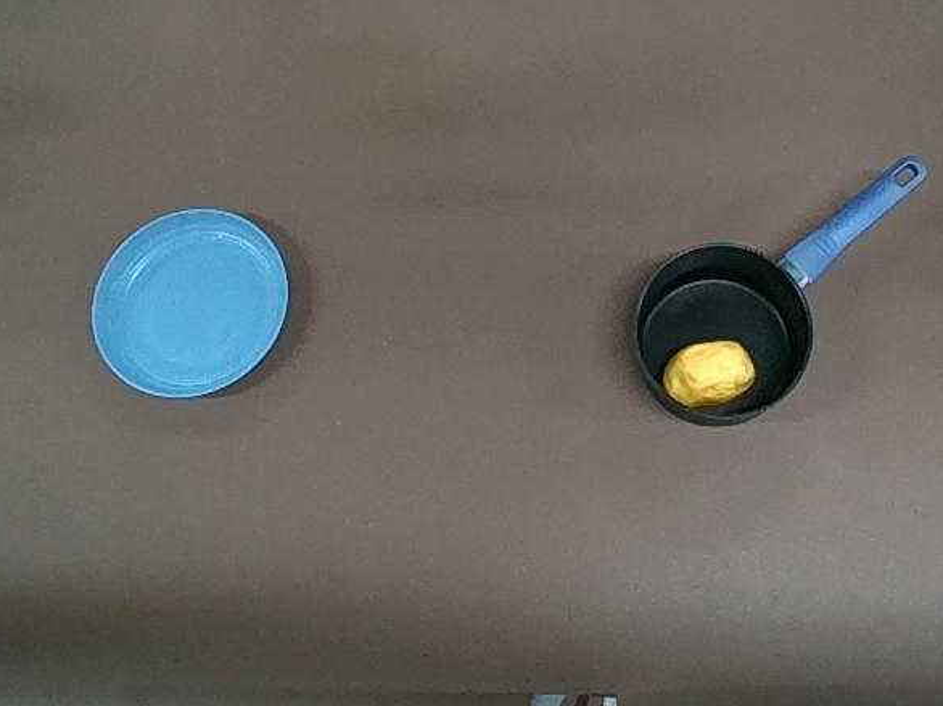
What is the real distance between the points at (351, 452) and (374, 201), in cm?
26.7
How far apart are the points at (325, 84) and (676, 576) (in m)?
0.647
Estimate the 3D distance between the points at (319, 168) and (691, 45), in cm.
43.4
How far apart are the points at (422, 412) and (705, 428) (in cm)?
28.3
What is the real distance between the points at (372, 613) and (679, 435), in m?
0.339
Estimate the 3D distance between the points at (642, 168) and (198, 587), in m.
0.610
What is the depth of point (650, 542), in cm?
101.3
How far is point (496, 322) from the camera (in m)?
1.083
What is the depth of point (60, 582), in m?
0.998
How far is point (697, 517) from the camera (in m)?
1.020
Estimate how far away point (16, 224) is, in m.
1.118
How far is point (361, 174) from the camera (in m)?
1.138
